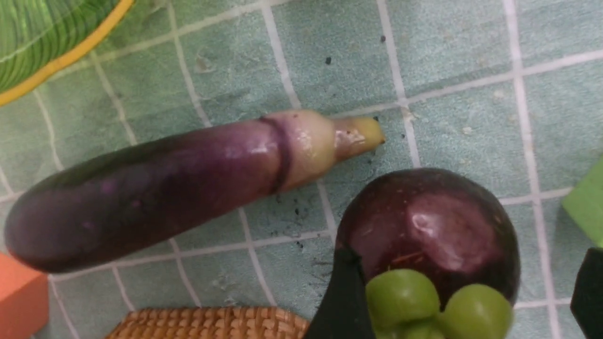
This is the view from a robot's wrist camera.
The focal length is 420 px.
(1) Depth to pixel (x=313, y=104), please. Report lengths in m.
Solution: 0.169 m
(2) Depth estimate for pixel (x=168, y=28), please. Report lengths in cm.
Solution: 17.6 cm
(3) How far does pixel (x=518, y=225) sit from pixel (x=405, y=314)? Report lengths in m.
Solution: 0.082 m
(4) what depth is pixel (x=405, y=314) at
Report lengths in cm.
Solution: 10.3 cm
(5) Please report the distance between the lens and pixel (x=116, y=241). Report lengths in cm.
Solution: 16.0 cm
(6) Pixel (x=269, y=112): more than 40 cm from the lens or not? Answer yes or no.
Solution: no
